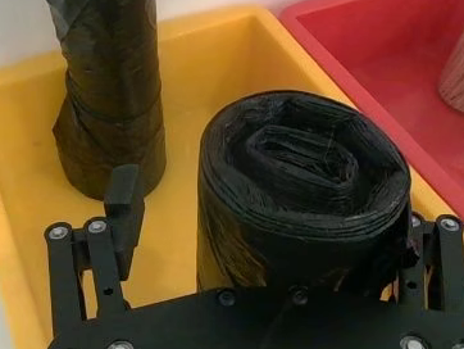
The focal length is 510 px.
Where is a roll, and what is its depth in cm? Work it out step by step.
Position in the image: (305, 184)
Endpoints: (198, 189), (407, 194)
Size in the image = sqrt((407 - 198)**2 + (194 - 189)**2) = 209 px
Physical size ~ 5.2 cm
Distance = focal length * physical size / size in the image = 510 * 5.2 / 209 = 12.7 cm
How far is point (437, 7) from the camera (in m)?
0.377
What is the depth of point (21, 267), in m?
0.190
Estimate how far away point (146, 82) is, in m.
0.237
